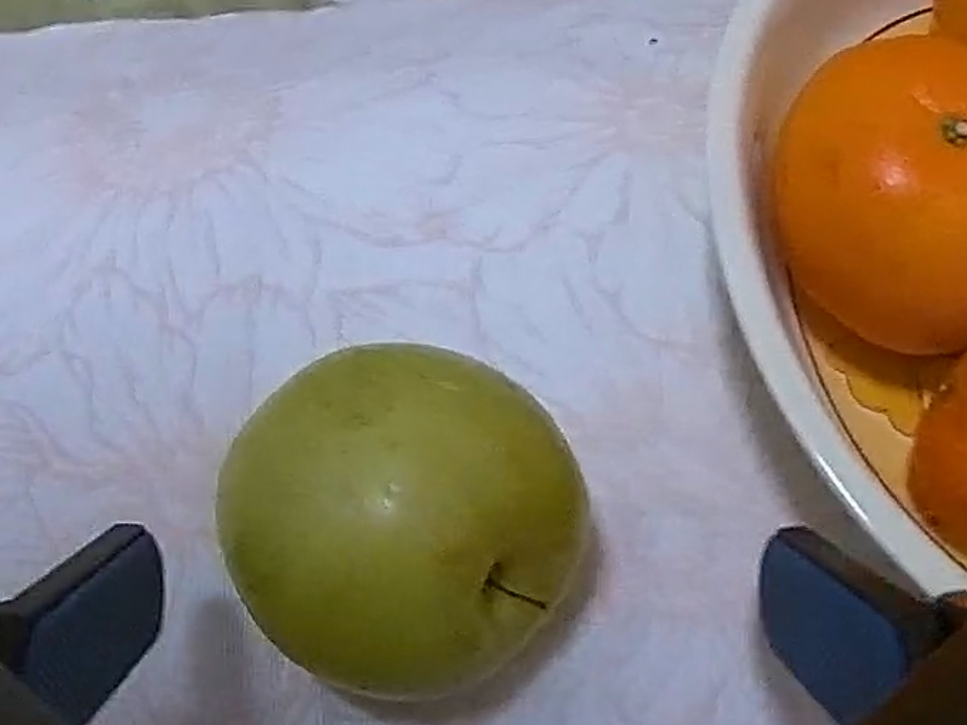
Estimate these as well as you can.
Would turning the camera right reduce the error in centring the cream oval ceramic bowl at (741, 153)?
yes
Which way should a virtual pan shift the view, left or right, so that the cream oval ceramic bowl at (741, 153) drifts toward the centre?
right
